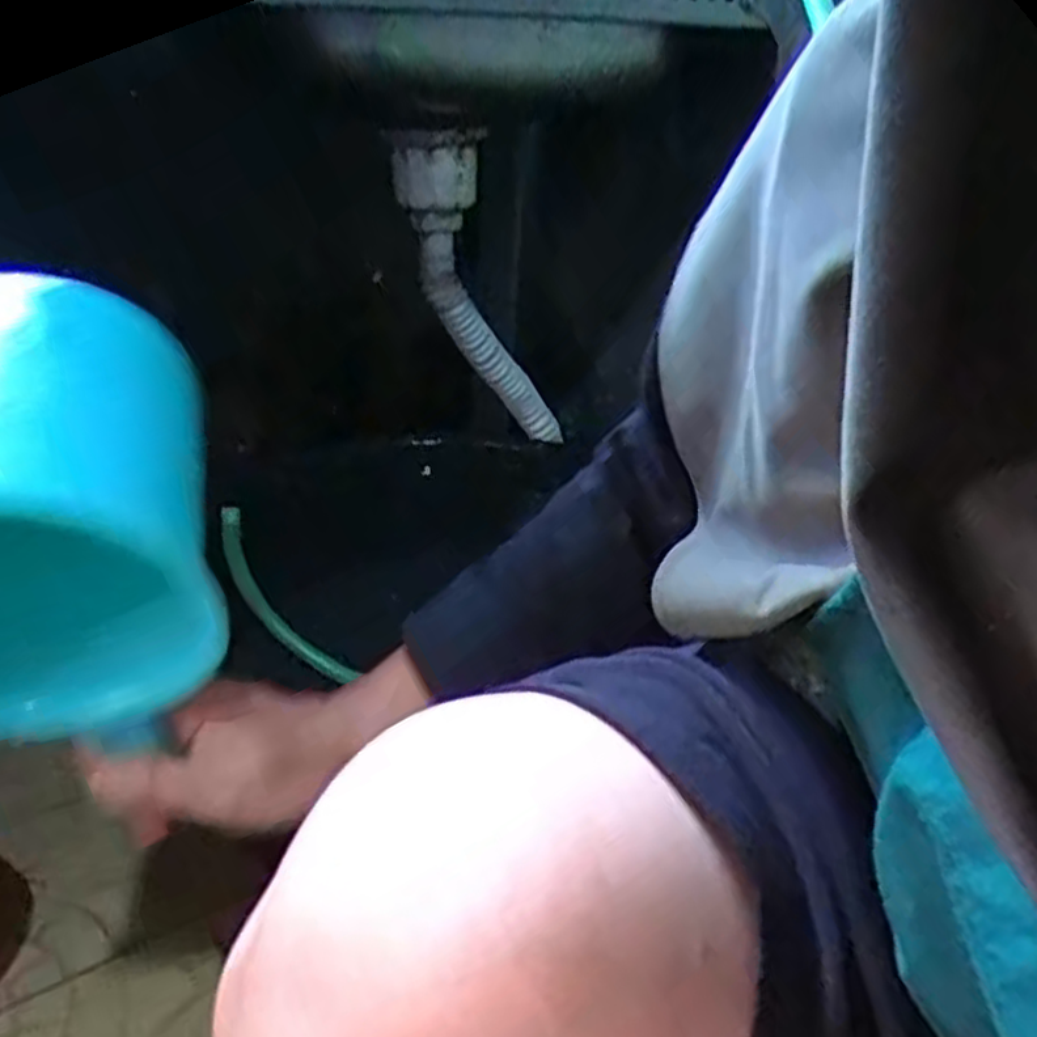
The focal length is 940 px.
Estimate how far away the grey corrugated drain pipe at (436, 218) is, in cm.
88.6
